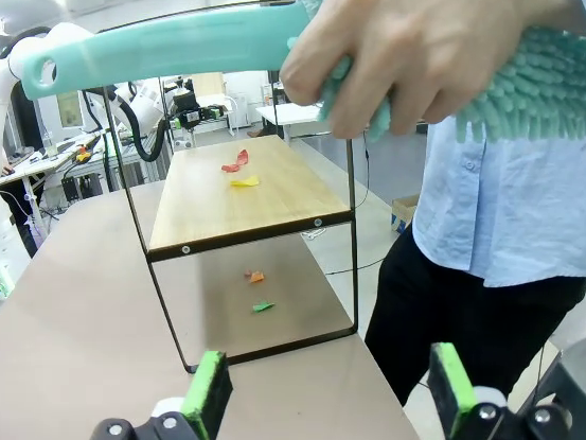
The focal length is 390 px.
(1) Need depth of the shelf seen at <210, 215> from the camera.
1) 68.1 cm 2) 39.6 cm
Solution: 2) 39.6 cm
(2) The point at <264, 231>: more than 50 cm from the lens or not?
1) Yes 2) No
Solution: 2) No
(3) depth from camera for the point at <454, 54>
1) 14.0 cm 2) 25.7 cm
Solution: 1) 14.0 cm
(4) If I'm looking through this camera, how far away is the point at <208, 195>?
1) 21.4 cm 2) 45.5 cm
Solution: 2) 45.5 cm
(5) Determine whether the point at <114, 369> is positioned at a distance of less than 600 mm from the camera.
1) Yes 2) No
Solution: 1) Yes
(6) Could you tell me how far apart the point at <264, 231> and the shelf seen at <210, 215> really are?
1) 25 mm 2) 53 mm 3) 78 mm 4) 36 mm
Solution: 3) 78 mm
